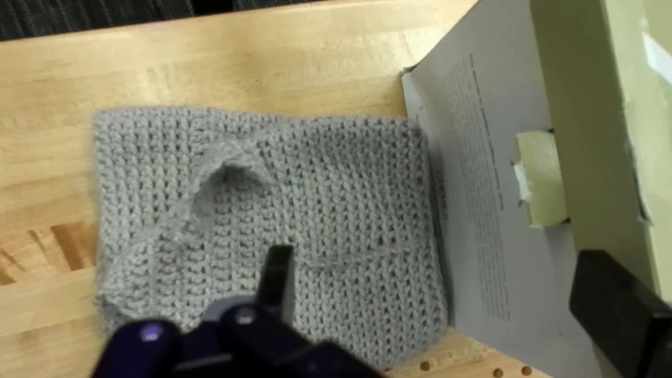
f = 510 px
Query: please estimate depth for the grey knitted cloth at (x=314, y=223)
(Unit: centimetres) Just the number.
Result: 27.6
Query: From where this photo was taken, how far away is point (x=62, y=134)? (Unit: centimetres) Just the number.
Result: 28.4
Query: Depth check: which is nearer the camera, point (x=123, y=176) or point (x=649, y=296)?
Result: point (x=649, y=296)
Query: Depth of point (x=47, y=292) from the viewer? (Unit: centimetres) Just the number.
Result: 28.0
